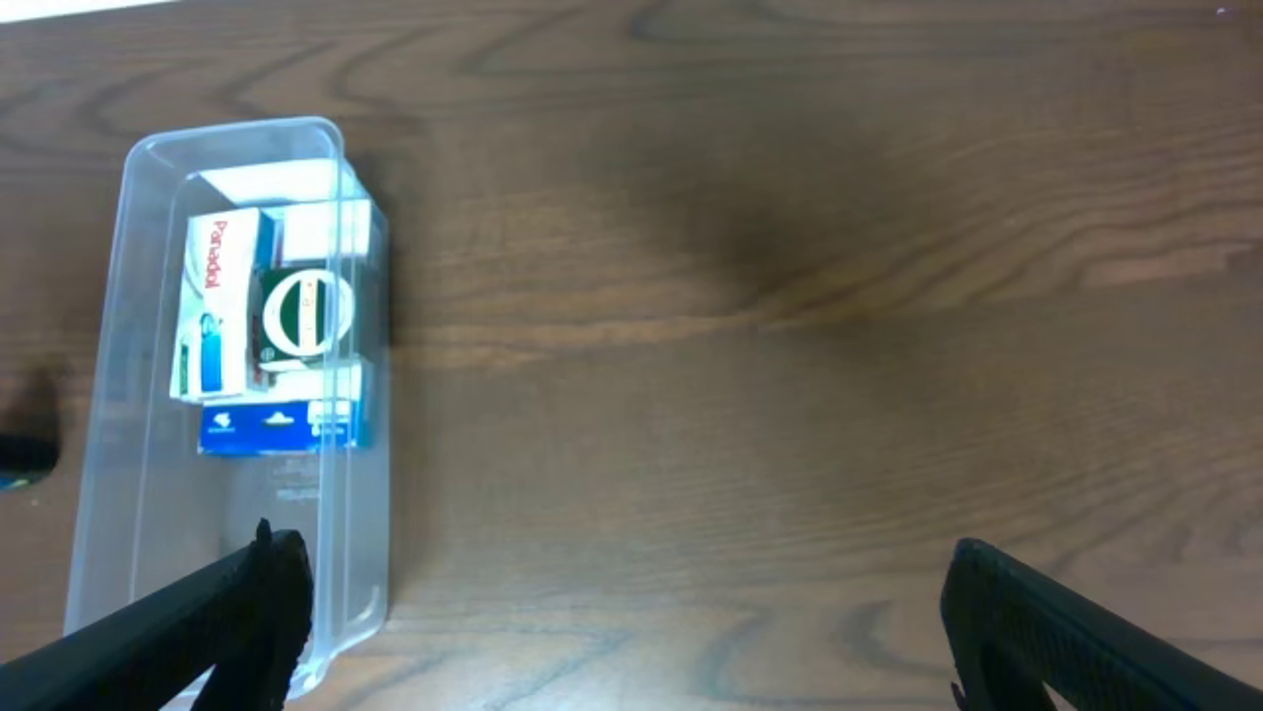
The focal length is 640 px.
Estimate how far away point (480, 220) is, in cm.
46.7
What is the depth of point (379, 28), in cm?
51.6
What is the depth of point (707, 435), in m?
0.419
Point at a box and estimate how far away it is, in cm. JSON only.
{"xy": [218, 372], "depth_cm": 38.2}
